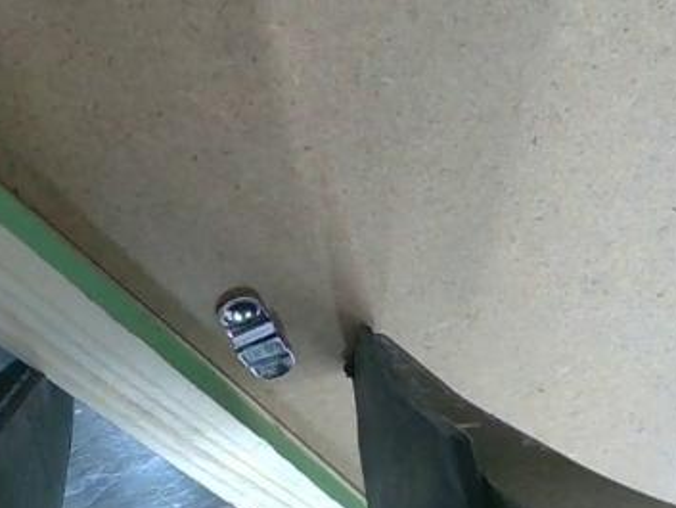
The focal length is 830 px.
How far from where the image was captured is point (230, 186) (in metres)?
0.130

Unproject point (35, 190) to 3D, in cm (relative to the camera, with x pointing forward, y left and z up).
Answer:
(11.9, 4.5, 0.9)

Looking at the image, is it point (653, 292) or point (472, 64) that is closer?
point (472, 64)

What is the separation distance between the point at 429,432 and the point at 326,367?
73 mm

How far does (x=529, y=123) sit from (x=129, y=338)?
75mm

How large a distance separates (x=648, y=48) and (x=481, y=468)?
0.082 metres

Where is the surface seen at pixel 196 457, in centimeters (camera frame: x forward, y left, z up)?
(16.3, 2.9, -4.0)

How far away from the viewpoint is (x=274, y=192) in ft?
0.438

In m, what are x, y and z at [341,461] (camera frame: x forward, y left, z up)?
(0.197, 0.000, -0.048)

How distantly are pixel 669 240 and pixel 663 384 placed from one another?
5.3 centimetres

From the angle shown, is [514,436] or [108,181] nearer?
[514,436]

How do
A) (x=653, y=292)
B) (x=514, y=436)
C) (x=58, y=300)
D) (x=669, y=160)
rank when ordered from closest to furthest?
1. (x=514, y=436)
2. (x=58, y=300)
3. (x=669, y=160)
4. (x=653, y=292)

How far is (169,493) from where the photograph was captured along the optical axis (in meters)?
0.187

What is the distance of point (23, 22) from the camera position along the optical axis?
0.101 m

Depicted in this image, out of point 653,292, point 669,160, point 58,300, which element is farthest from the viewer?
point 653,292

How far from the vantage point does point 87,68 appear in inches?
4.26

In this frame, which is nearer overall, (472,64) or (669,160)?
(472,64)

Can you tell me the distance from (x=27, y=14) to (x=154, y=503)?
0.124 m

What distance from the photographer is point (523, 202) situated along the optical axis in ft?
0.505

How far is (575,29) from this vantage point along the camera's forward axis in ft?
0.432

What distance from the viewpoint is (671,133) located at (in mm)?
154

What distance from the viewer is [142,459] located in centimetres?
17.5
